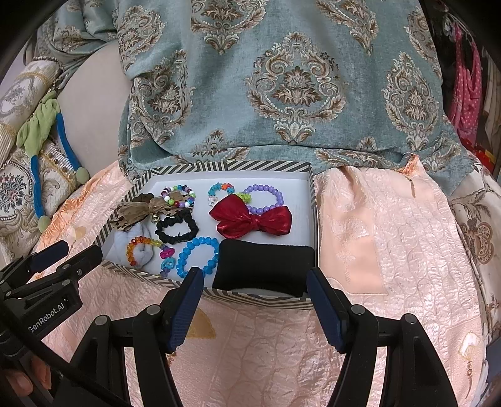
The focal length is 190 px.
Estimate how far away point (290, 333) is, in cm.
16.4
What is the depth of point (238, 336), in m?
0.167
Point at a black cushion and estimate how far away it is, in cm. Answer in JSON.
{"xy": [266, 263], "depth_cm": 18.9}
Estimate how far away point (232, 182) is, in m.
0.338
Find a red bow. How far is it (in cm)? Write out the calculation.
Position in the image: (253, 219)
Edge pixels: (210, 211), (289, 230)
Size in the image = √((289 - 210)² + (230 - 211)²) = 81 px
Physical size ≈ 11.0 cm
Depth = focal length · physical size / size in the image = 190 · 11.0 / 81 = 25.8 cm
